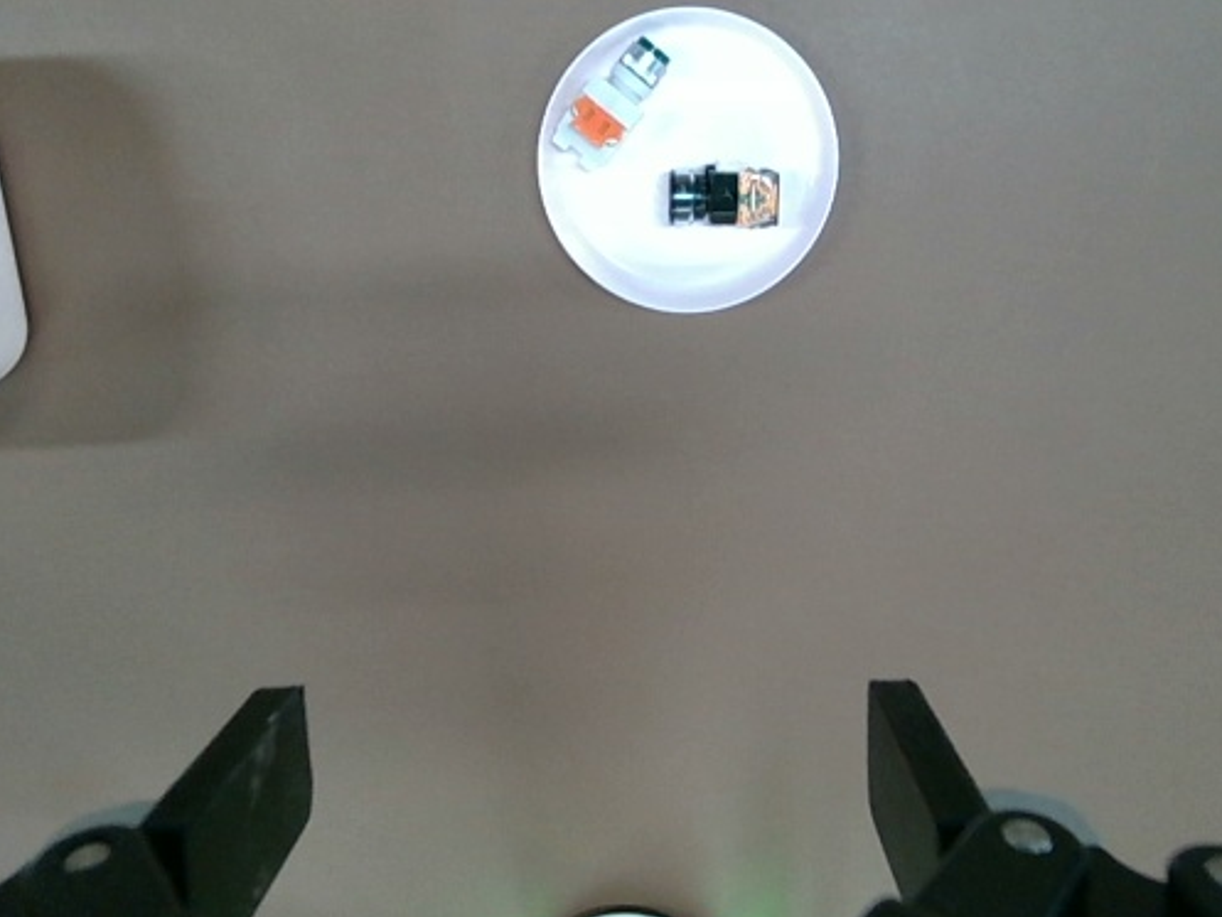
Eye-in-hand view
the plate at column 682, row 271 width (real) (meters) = 0.185
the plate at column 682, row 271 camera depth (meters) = 0.610
